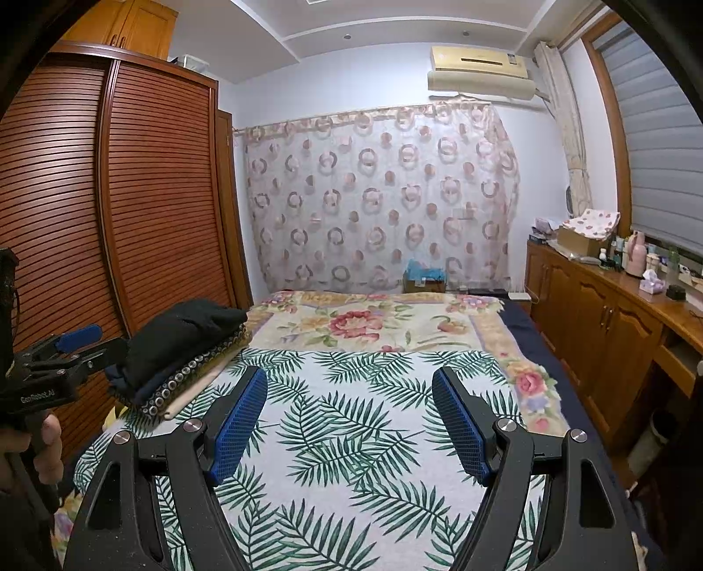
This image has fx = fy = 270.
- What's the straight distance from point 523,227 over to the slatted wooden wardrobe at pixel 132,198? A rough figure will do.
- Somewhere around 247 centimeters.
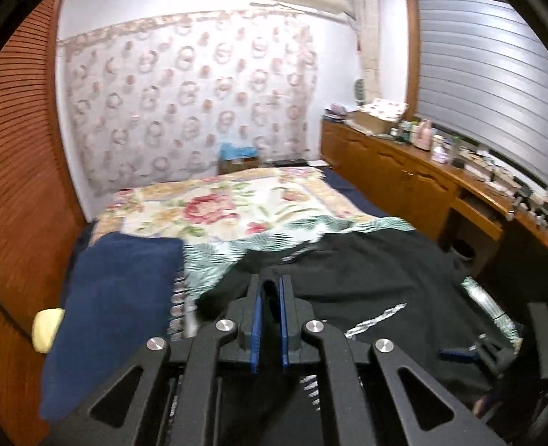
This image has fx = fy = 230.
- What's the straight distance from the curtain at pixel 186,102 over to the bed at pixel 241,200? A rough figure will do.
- Somewhere around 116 centimeters.
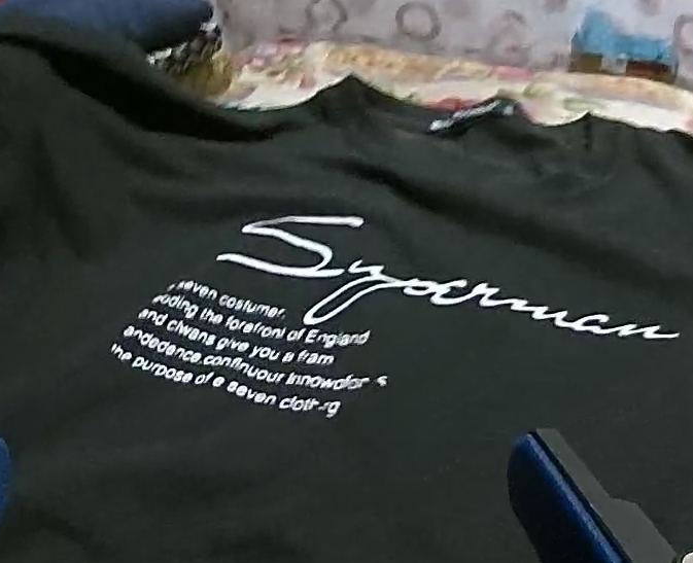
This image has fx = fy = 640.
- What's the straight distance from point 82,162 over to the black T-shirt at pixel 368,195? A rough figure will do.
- Somewhere around 17 centimeters.
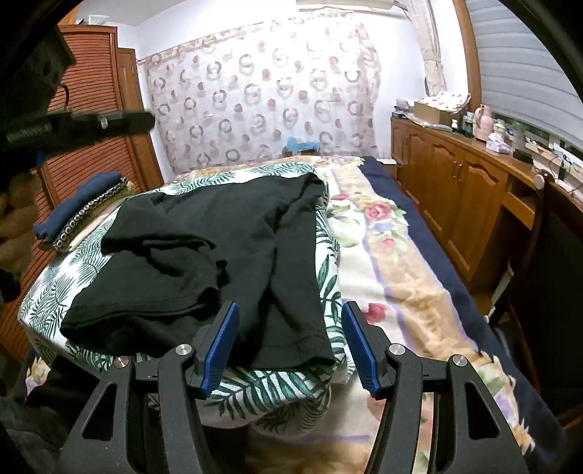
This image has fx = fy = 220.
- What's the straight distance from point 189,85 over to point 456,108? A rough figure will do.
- Somewhere around 229 centimeters.
